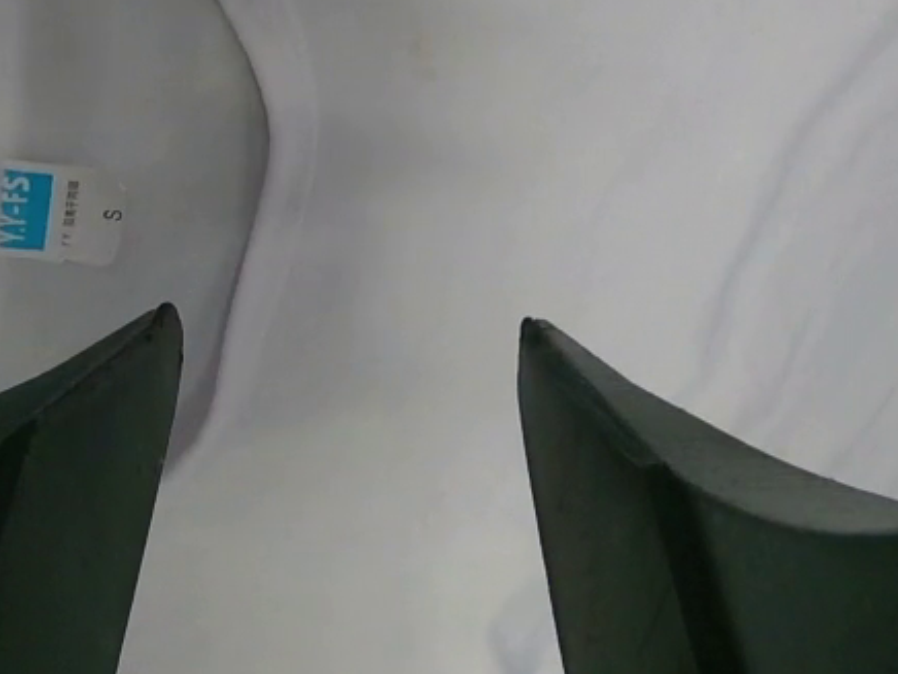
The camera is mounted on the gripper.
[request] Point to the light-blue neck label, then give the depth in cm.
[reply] [40, 213], 18.4 cm
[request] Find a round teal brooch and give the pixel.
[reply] no round teal brooch in this image
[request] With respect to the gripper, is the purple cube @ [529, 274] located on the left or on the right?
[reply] not visible
